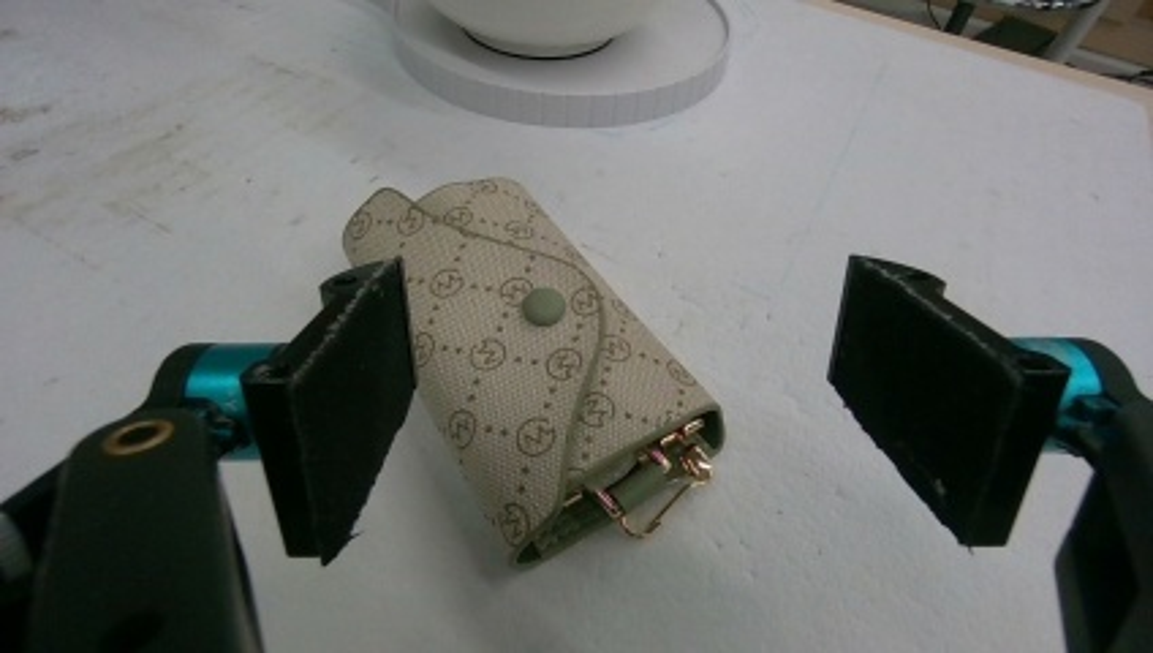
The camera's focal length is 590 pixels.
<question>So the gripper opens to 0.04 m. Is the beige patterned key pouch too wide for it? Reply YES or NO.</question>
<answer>YES</answer>
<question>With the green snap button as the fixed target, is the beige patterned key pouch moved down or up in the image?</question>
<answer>up</answer>
